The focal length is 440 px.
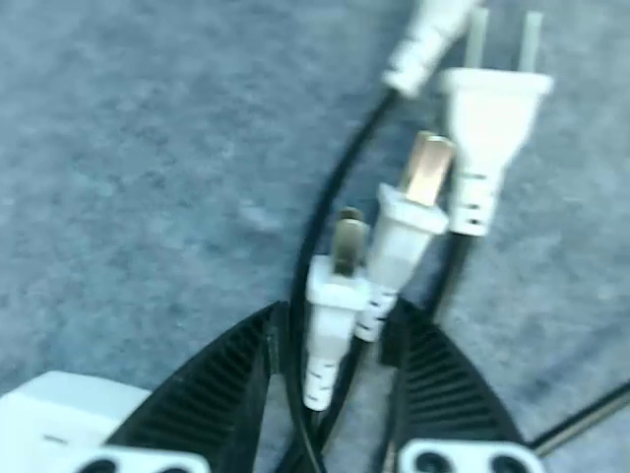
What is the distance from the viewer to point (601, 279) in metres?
0.123

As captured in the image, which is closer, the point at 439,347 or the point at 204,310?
the point at 439,347

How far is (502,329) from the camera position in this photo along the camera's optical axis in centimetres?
12.6

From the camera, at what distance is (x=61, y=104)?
0.427 ft

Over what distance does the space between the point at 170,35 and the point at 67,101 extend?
3.6 cm

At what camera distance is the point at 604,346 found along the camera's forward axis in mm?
124

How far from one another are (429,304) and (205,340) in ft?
0.222

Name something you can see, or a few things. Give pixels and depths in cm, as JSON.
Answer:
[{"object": "white plug", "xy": [330, 301], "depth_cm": 11.6}, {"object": "prongs", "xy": [346, 244], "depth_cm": 11.6}]

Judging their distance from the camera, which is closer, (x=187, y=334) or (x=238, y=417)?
(x=238, y=417)

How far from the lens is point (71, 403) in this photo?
12.8cm

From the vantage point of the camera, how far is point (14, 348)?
0.458 feet

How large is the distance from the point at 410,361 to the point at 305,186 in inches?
2.22

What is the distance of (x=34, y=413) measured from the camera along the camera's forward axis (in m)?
0.127

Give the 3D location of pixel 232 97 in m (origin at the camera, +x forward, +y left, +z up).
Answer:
(0.127, 0.027, 0.040)

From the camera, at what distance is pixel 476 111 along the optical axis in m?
0.113

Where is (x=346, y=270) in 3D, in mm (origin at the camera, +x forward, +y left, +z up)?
(118, -5, -9)

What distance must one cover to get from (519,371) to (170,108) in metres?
0.125
